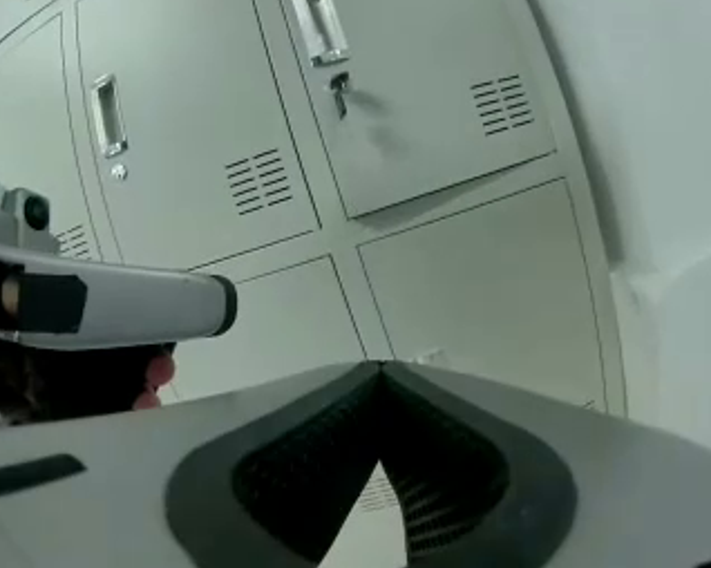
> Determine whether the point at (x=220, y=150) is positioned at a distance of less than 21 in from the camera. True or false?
true
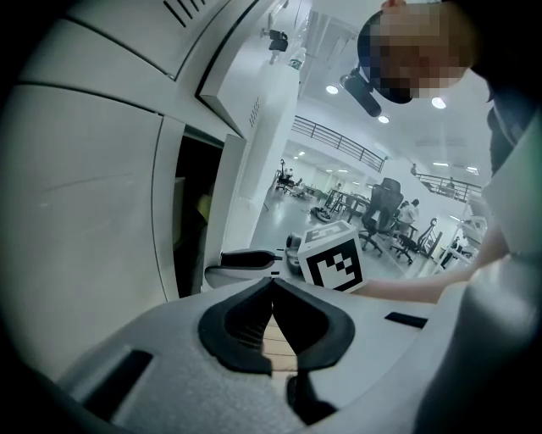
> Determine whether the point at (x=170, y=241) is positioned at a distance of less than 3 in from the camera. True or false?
false
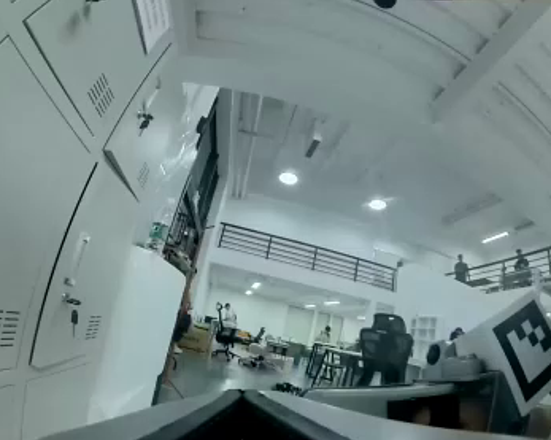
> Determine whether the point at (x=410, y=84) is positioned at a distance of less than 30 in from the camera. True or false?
false
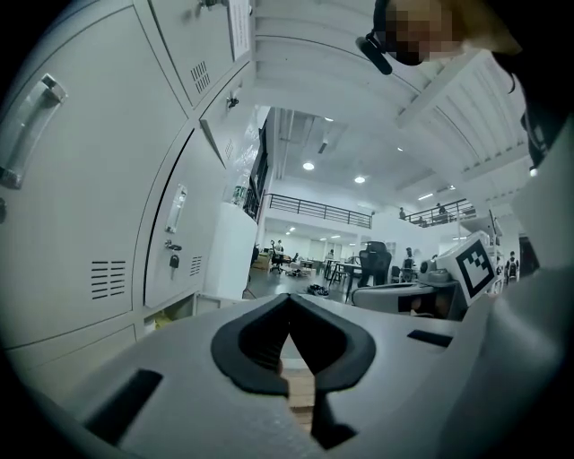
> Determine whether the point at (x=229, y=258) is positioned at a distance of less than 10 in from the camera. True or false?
false
